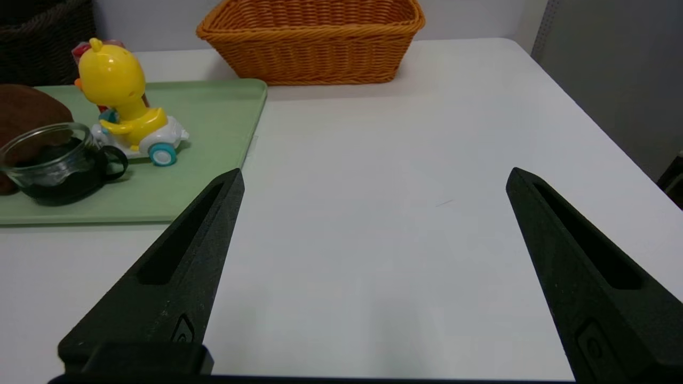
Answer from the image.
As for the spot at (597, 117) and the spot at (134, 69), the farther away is the spot at (597, 117).
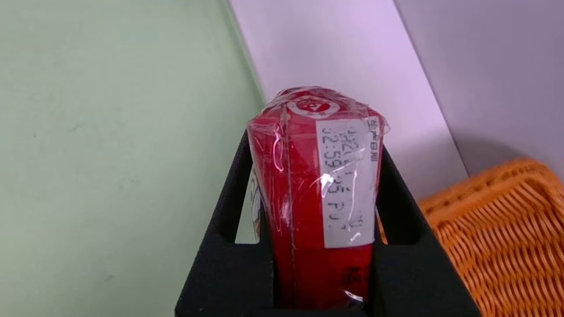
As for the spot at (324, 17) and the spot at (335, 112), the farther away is the spot at (324, 17).
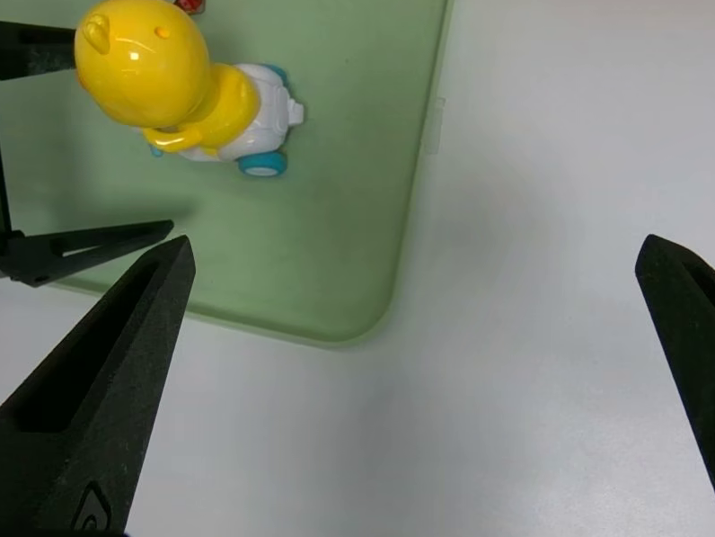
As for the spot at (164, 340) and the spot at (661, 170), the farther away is the spot at (661, 170).
